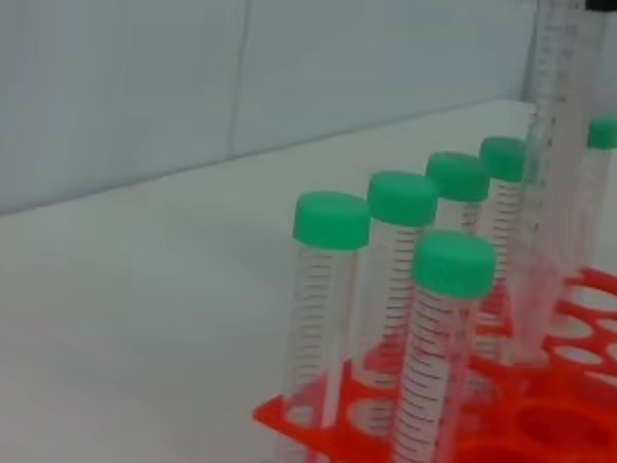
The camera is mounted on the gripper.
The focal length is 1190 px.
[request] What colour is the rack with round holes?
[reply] Red
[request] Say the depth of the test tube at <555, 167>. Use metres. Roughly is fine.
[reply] ~0.38 metres
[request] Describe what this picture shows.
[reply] Several clear plastic tubes with green caps stand in a red rack on a white surface.
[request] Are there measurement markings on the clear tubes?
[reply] Yes, the clear tubes have graduated lines on them.
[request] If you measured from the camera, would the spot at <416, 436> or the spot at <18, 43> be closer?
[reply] the spot at <416, 436>
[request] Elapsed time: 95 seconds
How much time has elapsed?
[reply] 95 seconds
